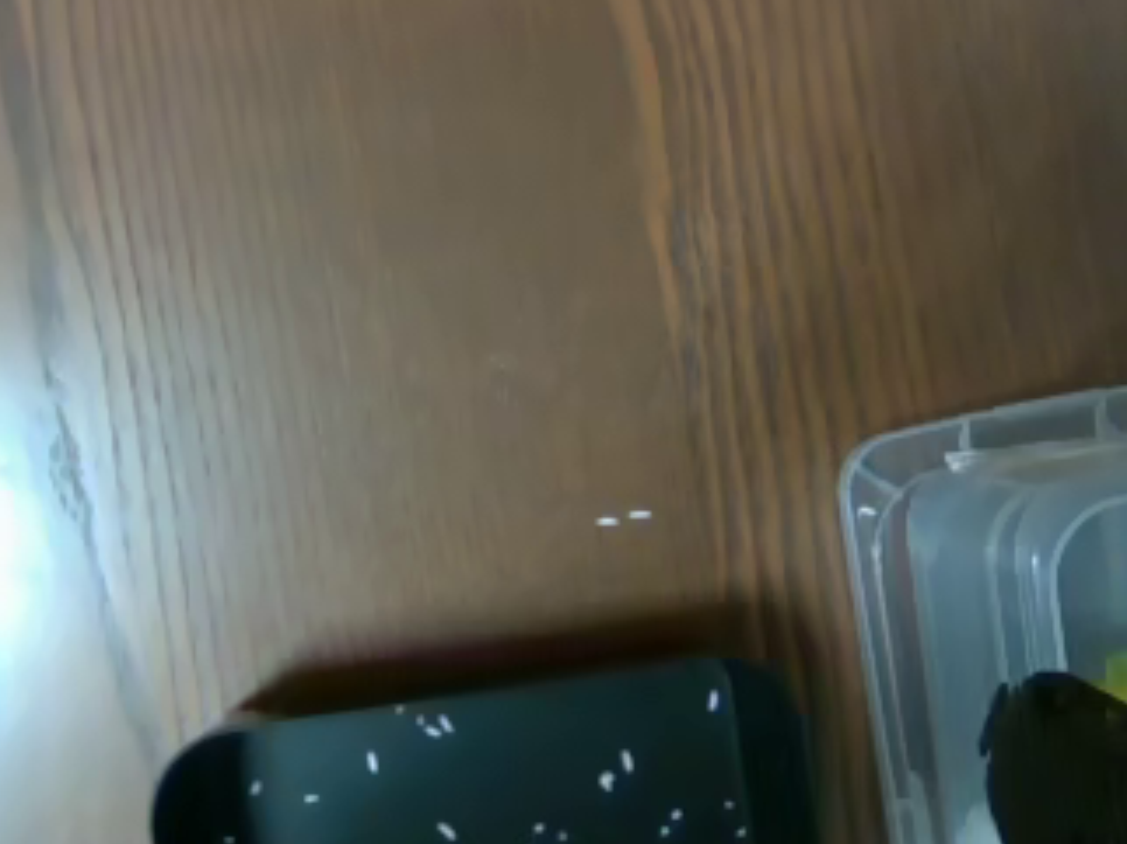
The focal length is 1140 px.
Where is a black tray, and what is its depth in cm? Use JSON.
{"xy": [498, 758], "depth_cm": 36.2}
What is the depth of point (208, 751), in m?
0.35
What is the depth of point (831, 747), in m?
0.37
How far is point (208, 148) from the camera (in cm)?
36.1
